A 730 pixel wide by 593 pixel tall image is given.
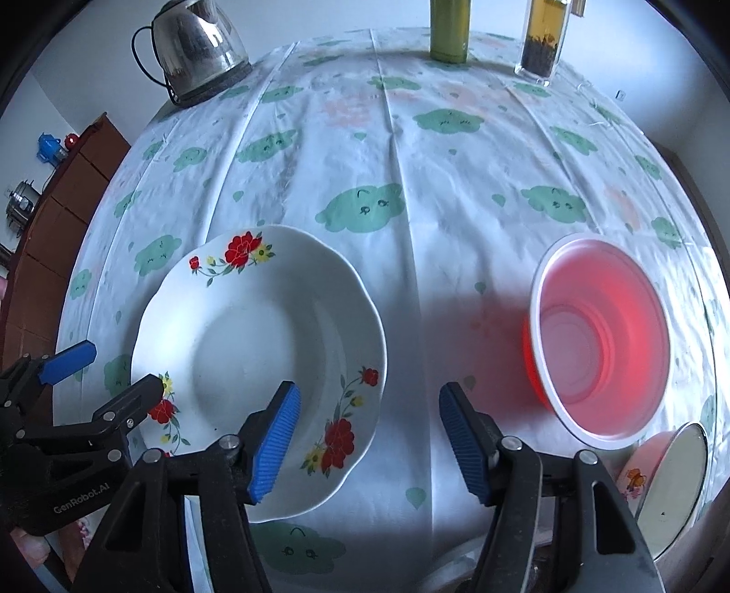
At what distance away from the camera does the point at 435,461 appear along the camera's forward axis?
0.454 ft

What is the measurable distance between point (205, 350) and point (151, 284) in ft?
0.332

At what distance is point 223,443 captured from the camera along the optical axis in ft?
0.237

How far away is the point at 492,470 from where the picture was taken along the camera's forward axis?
0.217 feet

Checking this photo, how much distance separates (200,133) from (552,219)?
0.431 m

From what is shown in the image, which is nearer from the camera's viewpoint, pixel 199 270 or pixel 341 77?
pixel 199 270

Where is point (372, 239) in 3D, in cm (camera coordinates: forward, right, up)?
(18.6, 0.3, 5.1)

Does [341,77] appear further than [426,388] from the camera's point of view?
Yes

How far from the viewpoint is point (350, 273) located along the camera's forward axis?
5.75 inches

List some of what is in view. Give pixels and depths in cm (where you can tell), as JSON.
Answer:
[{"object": "small floral bowl", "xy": [671, 475]}, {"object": "red plastic bowl", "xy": [602, 337], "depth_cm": 14.4}, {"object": "wooden sideboard", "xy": [54, 192]}]

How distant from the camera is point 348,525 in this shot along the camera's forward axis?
0.427ft

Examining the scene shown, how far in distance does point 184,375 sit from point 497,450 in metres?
0.192

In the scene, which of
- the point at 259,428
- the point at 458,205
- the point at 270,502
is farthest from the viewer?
the point at 458,205

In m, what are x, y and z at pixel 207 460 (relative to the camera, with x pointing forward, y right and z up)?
(0.063, -0.046, -0.043)

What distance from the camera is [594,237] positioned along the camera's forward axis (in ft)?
0.380

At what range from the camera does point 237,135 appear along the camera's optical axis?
255mm

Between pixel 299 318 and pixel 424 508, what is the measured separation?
136 mm

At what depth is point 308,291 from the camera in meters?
0.161
